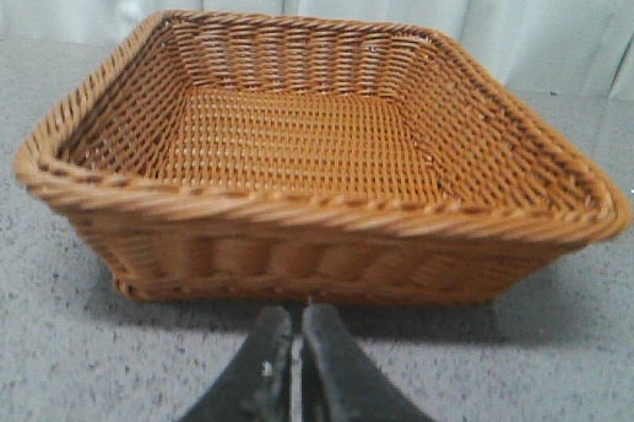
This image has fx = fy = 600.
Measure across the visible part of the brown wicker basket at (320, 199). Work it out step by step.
Real span: about 24.0 cm
Opposite edges: (17, 152), (594, 163)
Span in the image = sqrt((594 - 17)^2 + (163 - 152)^2) = 577 px
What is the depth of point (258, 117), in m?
0.443
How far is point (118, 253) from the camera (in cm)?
23.7
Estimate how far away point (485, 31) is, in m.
0.627
